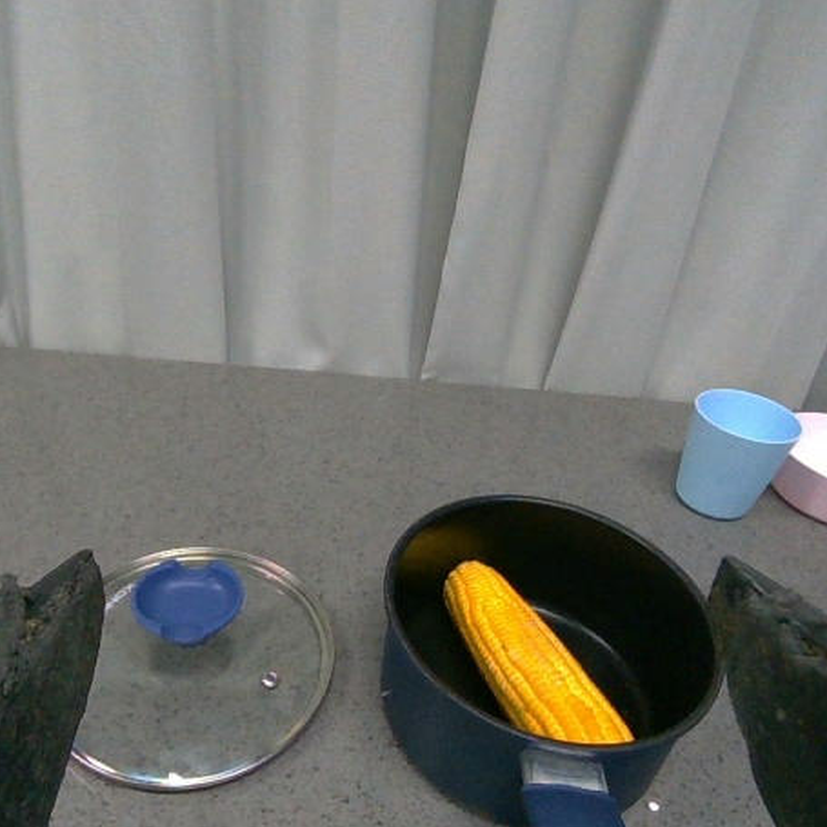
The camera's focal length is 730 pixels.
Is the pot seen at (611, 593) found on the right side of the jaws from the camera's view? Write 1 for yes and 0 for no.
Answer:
1
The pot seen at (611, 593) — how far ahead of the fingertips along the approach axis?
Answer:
I'd say 25.0 cm.
